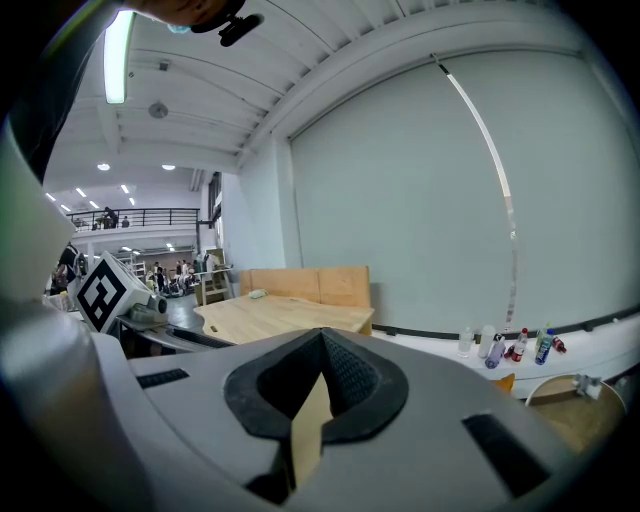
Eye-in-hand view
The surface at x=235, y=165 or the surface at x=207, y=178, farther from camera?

the surface at x=207, y=178

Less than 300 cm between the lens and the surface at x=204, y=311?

yes

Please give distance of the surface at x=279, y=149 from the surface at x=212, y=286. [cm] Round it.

about 253 cm

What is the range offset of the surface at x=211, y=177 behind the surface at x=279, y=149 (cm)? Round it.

about 383 cm

